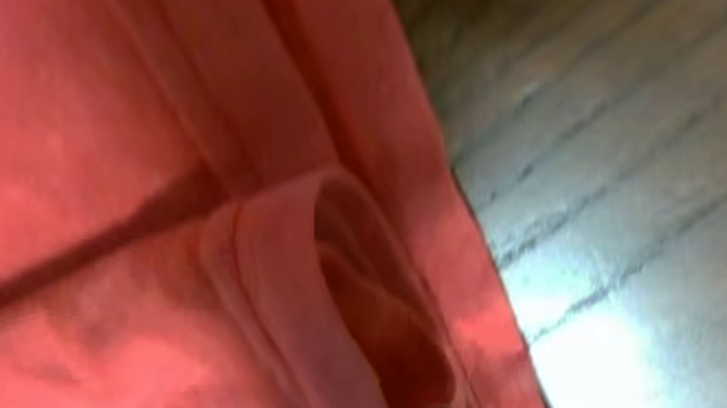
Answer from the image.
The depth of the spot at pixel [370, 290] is 10.1 cm.
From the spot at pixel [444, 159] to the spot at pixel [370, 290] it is 2.1 cm.
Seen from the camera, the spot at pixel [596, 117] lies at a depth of 9.9 cm.
